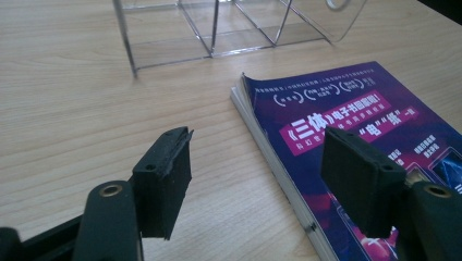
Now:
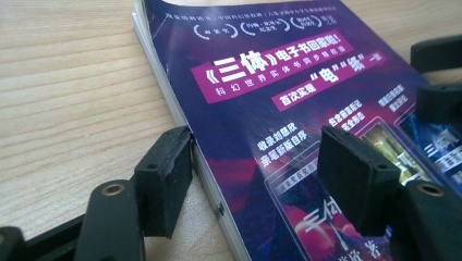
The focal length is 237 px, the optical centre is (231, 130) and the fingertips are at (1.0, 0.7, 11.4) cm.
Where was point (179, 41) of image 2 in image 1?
[267, 110]
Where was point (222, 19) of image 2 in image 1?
[291, 88]
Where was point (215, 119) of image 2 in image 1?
[300, 166]
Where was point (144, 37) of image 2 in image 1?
[244, 107]
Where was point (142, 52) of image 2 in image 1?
[238, 115]
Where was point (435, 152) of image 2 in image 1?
out of view
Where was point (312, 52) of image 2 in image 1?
[358, 111]
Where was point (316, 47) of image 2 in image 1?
[361, 106]
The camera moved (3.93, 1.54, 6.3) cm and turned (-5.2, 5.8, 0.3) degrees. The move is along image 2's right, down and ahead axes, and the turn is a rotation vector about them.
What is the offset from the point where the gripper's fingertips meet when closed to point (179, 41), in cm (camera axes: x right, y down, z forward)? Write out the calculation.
Match in image 1: (267, 110)
Lens distortion: small
With the camera's turn undone = (267, 110) rotated by (5.2, -5.8, -0.3) degrees = (243, 88)
Shift in x = 243 − 179 = 64 px
Pixels from centre = 243 − 231 = 12 px
Depth = (focal length × move right − pixels from centre × move ahead) / shift = (237 × 3.93 − 12 × 6.3) / 64 = (931.41 − 75.6) / 64 = 855.81 / 64 = 13.4 cm
Right of the camera = (x − centre x) × depth / focal length = (179 − 231) × 13.4 / 237 = -2.9 cm
Down from the camera = (y − centre y) × depth / focal length = (41 − 130) × 13.4 / 237 = -5.0 cm
From the fingertips = (right, down, depth) − fingertips = (-2.9, -5.0, 13.4) − (1.0, 0.7, 11.4) = (-3.9, -5.7, 2.0) cm
Between the fingers? no
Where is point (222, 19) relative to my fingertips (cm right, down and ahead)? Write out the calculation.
Match in image 1: (291, 88)
Lens distortion: small
With the camera's turn undone = (291, 88) rotated by (5.2, -5.8, -0.3) degrees = (267, 66)
Shift in y = 66 − 19 = 47 px
Pixels from centre = 66 − 130 = -64 px
Depth = (focal length × move down − pixels from centre × move ahead) / shift = (237 × 1.54 − (-64) × 6.3) / 47 = (364.98 − (-403.2)) / 47 = 768.18 / 47 = 16.3 cm
Right of the camera = (x − centre x) × depth / focal length = (222 − 231) × 16.3 / 237 = -0.6 cm
Down from the camera = (y − centre y) × depth / focal length = (19 − 130) × 16.3 / 237 = -7.6 cm
From the fingertips = (right, down, depth) − fingertips = (-0.6, -7.6, 16.3) − (1.0, 0.7, 11.4) = (-1.6, -8.3, 4.9) cm
Between the fingers? no
